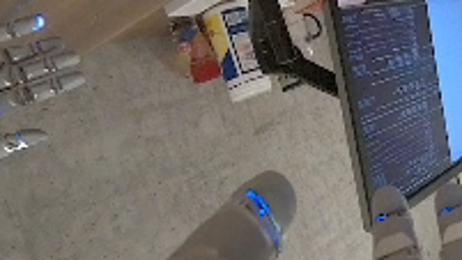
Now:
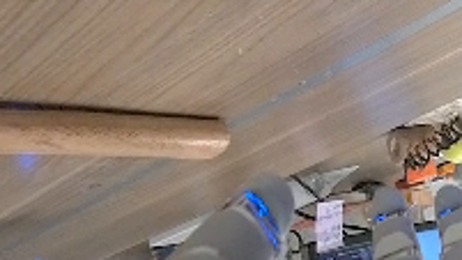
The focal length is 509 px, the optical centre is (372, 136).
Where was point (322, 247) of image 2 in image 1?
[344, 2]
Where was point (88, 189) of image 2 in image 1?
out of view
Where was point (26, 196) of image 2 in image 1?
out of view
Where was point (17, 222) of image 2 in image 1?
out of view
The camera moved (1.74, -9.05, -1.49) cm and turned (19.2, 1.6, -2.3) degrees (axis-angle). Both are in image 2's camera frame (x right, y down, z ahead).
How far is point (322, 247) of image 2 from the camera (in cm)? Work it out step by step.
Same point in image 1: (344, 2)
Lens distortion: small, but non-square pixels can throw off triangulation
Depth ≈ 84.9 cm
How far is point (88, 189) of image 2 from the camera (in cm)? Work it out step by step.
Same point in image 1: out of view, so can't triangulate
Depth ≈ 54.2 cm
